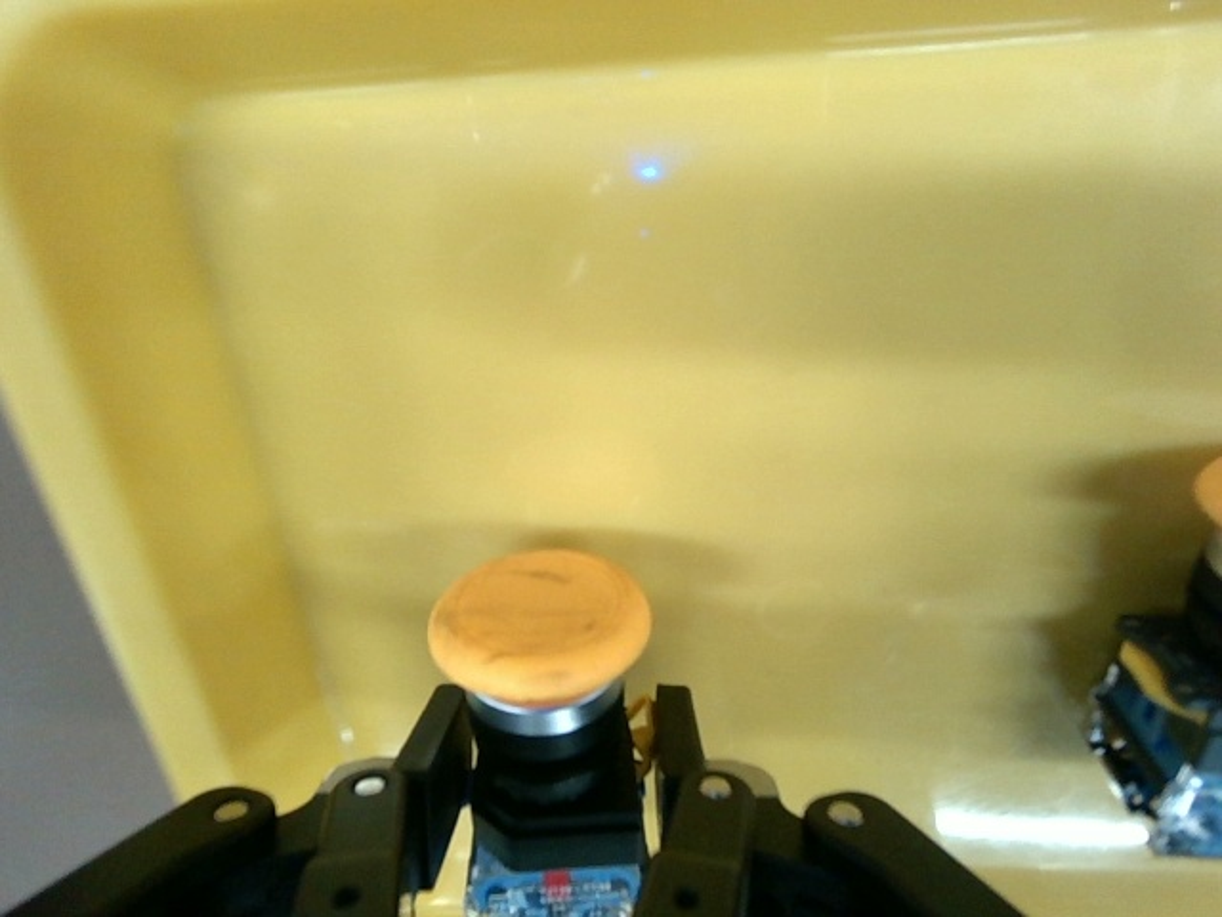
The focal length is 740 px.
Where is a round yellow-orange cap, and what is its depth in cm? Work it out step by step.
Position in the image: (537, 629)
Endpoints: (428, 628), (650, 628)
Size in the image = 650 - 428 = 222 px
Physical size ~ 3.8 cm
Depth = focal length * physical size / size in the image = 740 * 3.8 / 222 = 12.7 cm
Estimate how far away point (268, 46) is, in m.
0.112
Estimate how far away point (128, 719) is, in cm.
19.3
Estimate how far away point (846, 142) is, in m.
0.124
